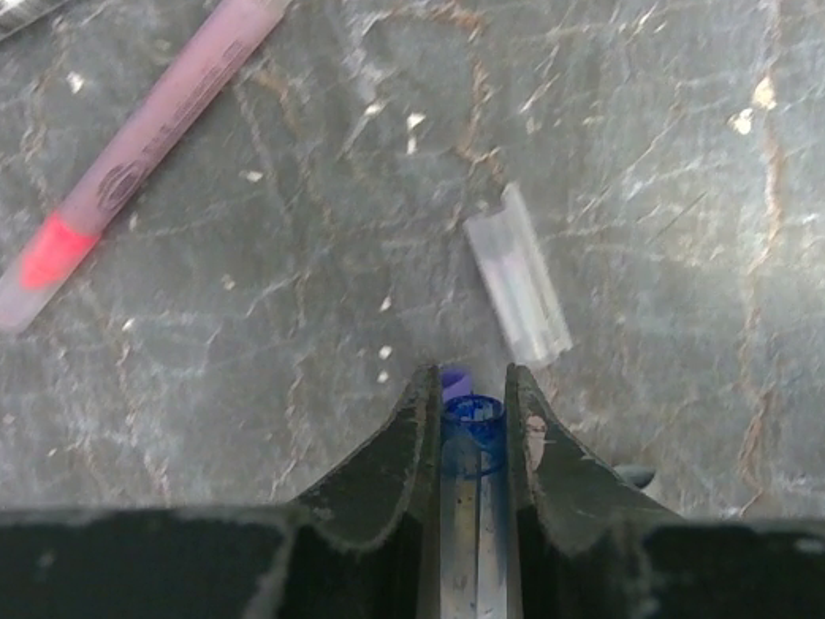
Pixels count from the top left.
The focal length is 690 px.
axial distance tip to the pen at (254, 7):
5.8 centimeters.
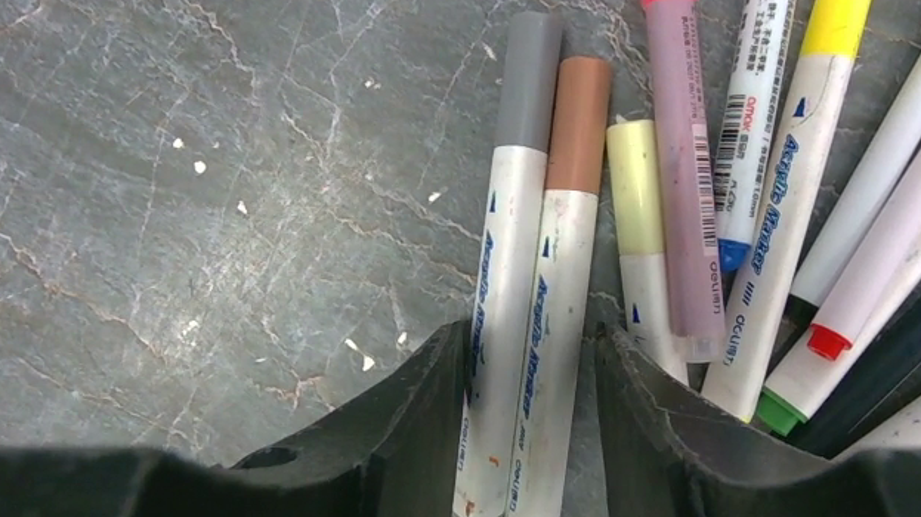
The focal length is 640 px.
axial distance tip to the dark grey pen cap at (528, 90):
3.8 centimeters.
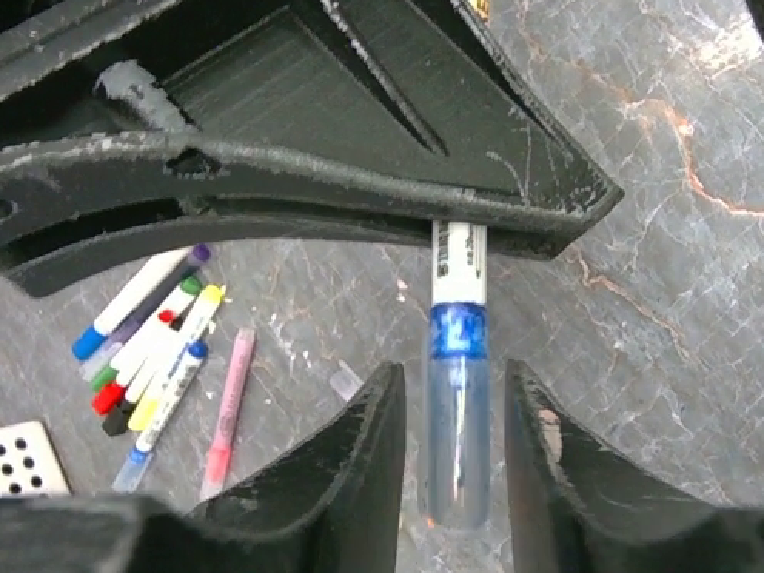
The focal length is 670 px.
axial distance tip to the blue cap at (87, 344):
18.6 centimeters.
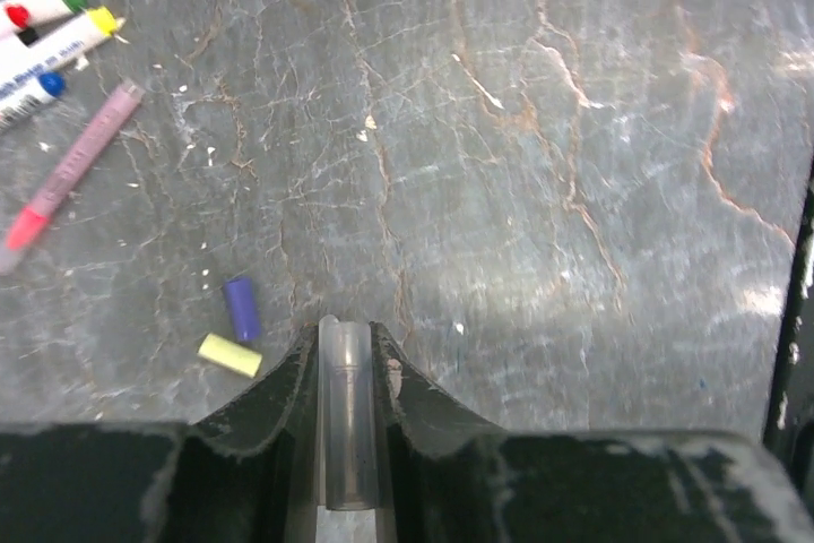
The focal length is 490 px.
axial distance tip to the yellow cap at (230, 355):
4.5 centimeters.
